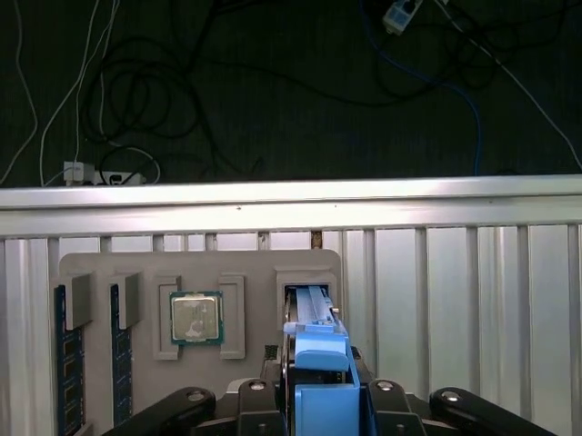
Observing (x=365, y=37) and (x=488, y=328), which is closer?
(x=488, y=328)

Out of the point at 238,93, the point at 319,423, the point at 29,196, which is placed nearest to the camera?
the point at 319,423

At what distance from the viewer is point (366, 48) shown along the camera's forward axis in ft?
3.610

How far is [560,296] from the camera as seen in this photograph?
277mm

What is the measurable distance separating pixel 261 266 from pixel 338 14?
108.4 cm

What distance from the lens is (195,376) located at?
10.45 inches

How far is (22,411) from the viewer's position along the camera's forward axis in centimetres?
27.0

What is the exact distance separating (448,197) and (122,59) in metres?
1.153

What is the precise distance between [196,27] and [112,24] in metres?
0.265

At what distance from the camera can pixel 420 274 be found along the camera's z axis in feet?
0.904

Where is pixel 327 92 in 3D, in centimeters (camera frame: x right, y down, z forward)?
(11.3, -40.1, 110.0)

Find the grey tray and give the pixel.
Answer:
[245, 265]

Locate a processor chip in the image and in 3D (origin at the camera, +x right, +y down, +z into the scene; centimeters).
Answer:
[195,319], at (-6.7, 6.8, 25.4)

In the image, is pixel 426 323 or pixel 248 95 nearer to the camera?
pixel 426 323

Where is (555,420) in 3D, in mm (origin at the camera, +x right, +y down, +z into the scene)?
(206, 154, 277)

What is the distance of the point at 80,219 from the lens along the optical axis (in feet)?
0.890

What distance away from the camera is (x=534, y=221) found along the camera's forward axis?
0.275 metres

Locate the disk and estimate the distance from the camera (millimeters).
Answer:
[314, 349], 123 millimeters

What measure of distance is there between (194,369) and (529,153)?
4.035 feet

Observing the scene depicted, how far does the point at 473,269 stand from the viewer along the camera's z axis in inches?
10.86
